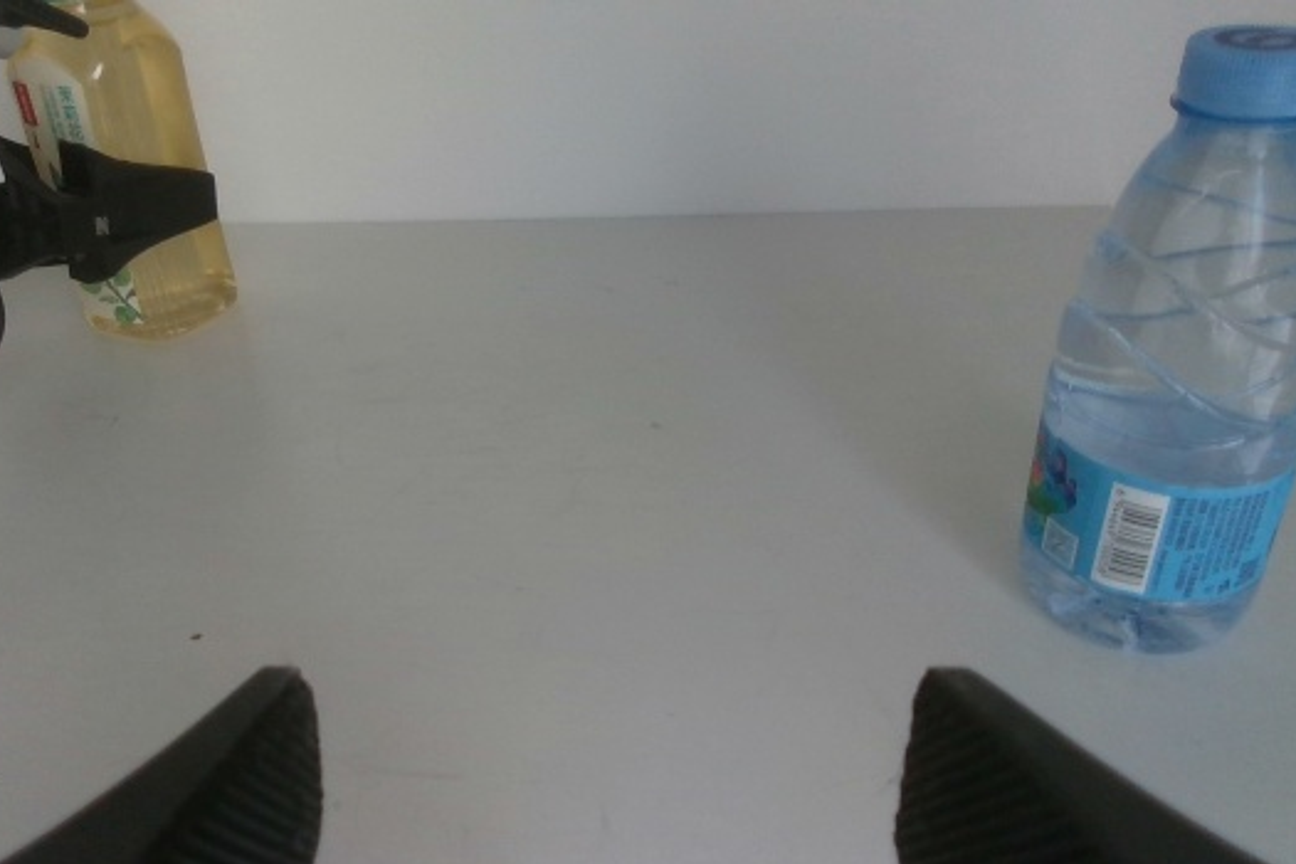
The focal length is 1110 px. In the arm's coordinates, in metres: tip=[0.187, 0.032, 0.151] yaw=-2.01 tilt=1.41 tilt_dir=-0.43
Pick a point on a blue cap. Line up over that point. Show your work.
Blue cap: pixel (1255, 65)
Spot straight below the gripper: below the picture
Offset right in the picture ~ 0.149 m
Offset up in the picture ~ 0.167 m
Picture right, in the arm's axes = (cos(yaw), sin(yaw)) = (cos(-2.01), sin(-2.01)) = (-0.425, -0.905)
Picture up, in the arm's axes = (-sin(yaw), cos(yaw)) = (0.905, -0.425)
Move = offset right * picture right + offset up * picture up = 0.149 * (-0.425, -0.905) + 0.167 * (0.905, -0.425) = (0.088, -0.206) m
Target = tip + move = (0.187, 0.032) + (0.088, -0.206) = (0.275, -0.174) m
Length of the move = sqrt(0.088**2 + (-0.206)**2) = 0.224 m
Already lined up (within 0.02 m)? 0.224 >= 0.02, so no
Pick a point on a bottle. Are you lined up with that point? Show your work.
Bottle: pixel (1188, 373)
Spot straight below the gripper: below the picture
Offset right in the picture ~ 0.148 m
Offset up in the picture ~ 0.164 m
Picture right, in the arm's axes = (cos(yaw), sin(yaw)) = (cos(-2.01), sin(-2.01)) = (-0.425, -0.905)
Picture up, in the arm's axes = (-sin(yaw), cos(yaw)) = (0.905, -0.425)
Move = offset right * picture right + offset up * picture up = 0.148 * (-0.425, -0.905) + 0.164 * (0.905, -0.425) = (0.086, -0.204) m
Target = tip + move = (0.187, 0.032) + (0.086, -0.204) = (0.273, -0.172) m
Length of the move = sqrt(0.086**2 + (-0.204)**2) = 0.221 m
Lined up (within 0.02 m)? 0.221 >= 0.02, so no
